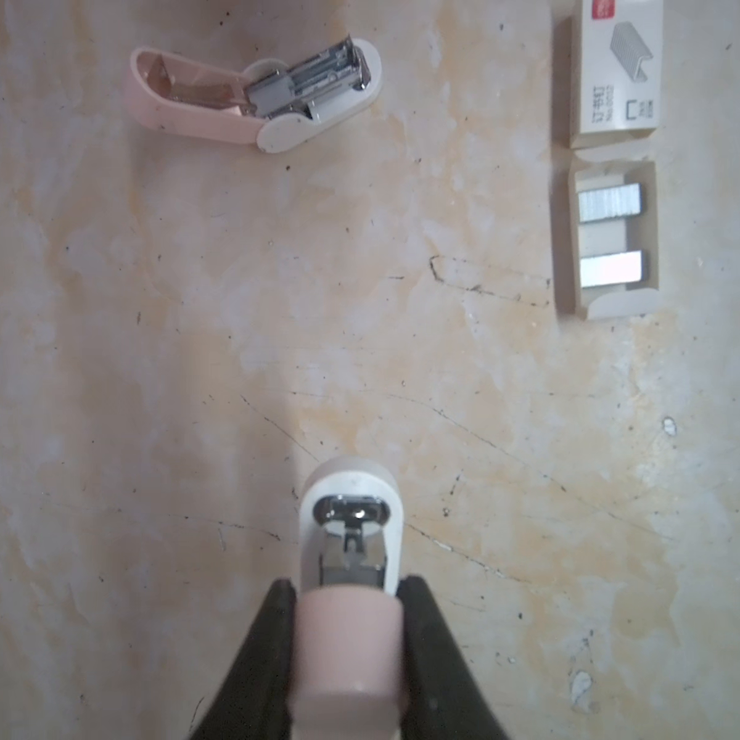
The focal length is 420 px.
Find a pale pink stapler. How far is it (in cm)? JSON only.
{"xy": [271, 106], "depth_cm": 18.8}
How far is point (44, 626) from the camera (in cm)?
26.4
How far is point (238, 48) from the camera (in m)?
0.214
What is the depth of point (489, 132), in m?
0.194
